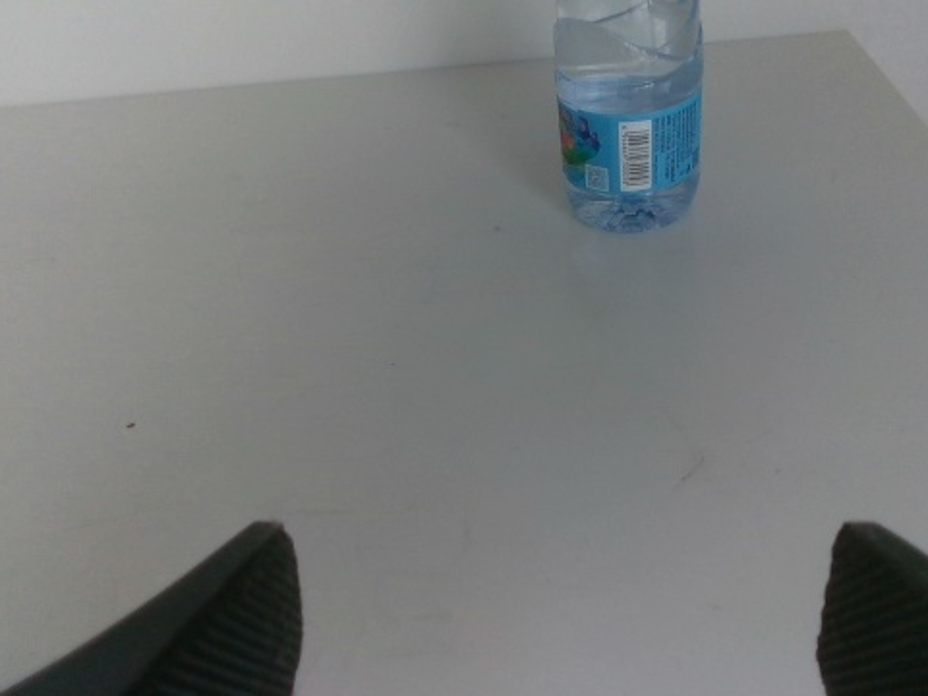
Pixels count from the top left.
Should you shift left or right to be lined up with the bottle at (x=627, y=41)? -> right
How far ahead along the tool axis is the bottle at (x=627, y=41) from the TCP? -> 28.2 centimeters
